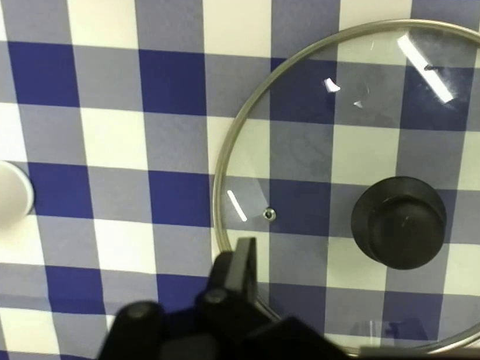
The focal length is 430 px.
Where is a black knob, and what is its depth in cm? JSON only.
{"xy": [398, 217], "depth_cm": 25.4}
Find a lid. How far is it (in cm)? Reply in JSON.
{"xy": [396, 161], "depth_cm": 30.1}
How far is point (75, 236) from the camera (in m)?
0.33
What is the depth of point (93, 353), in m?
0.36
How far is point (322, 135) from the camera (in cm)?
29.8
